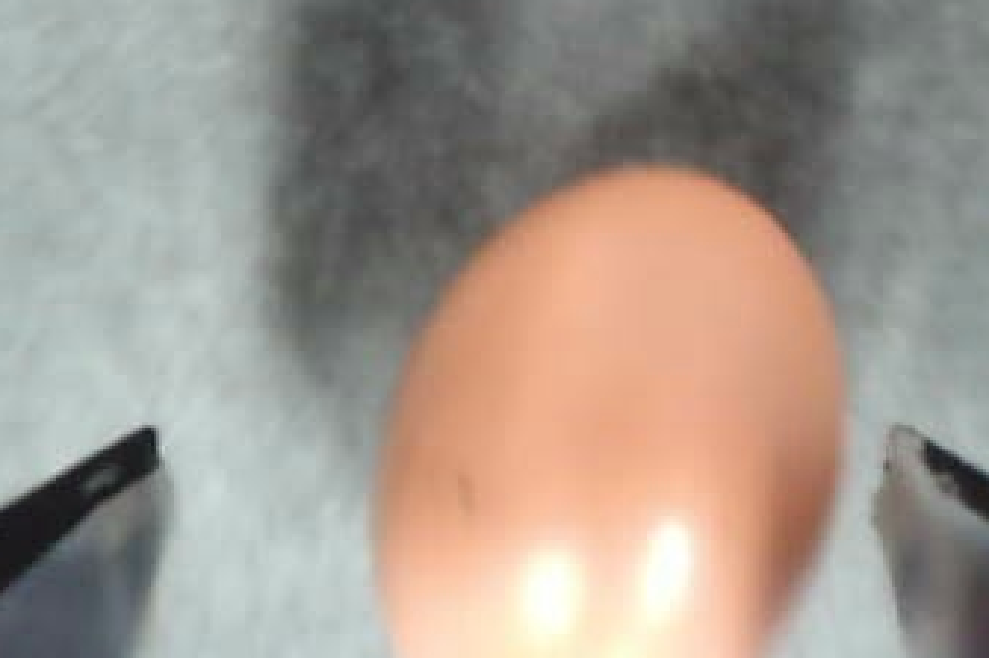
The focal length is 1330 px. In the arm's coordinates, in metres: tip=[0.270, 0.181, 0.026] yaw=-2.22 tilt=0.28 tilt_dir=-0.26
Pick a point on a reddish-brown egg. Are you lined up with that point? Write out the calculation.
Reddish-brown egg: at (615, 464)
Going straight down, the gripper lands at: (526, 462)
Gap right in the picture ≈ 0.010 m
Gap up in the picture ≈ 0.008 m
Picture right, in the arm's axes = (cos(yaw), sin(yaw)) = (cos(-2.22), sin(-2.22)) = (-0.605, -0.797)
Picture up, in the arm's axes = (-sin(yaw), cos(yaw)) = (0.797, -0.605)
Move = gap right × picture right + gap up × picture up = 0.010 × (-0.605, -0.797) + 0.008 × (0.797, -0.605) = (0.000, -0.013) m
New position = tip + move = (0.270, 0.181) + (0.000, -0.013) = (0.270, 0.168) m
Distance to move = √(0.000² + (-0.013)²) = 0.013 m
Lined up (within 0.02 m)? 0.013 < 0.02, so yes
